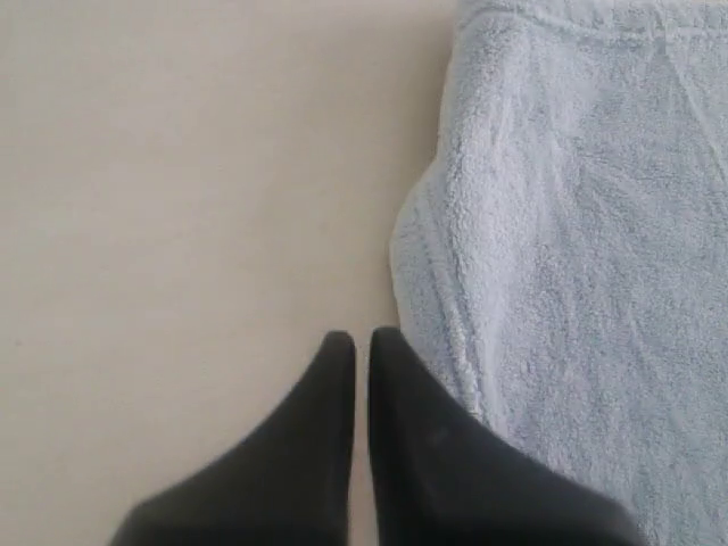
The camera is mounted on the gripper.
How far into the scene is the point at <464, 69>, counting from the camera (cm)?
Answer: 23 cm.
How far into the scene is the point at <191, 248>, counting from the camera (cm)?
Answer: 19 cm.
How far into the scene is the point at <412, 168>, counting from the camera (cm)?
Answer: 22 cm.
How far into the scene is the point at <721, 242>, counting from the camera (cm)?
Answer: 26 cm.
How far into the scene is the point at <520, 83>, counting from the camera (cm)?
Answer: 24 cm.
